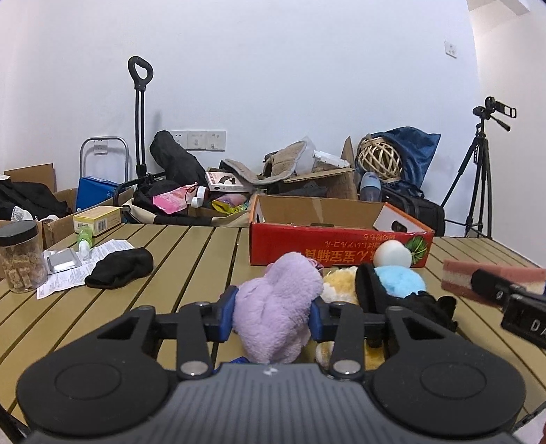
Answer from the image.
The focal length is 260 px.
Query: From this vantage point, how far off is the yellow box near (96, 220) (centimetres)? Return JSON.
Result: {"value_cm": 48.2}
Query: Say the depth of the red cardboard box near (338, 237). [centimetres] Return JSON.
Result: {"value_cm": 40.5}
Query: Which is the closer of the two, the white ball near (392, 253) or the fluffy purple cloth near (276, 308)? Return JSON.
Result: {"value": "fluffy purple cloth"}
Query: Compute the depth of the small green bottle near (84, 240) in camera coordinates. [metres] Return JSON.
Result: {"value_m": 0.406}
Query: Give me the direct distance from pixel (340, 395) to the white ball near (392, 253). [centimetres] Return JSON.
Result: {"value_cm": 37.5}
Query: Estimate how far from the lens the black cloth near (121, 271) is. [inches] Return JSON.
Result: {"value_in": 12.9}
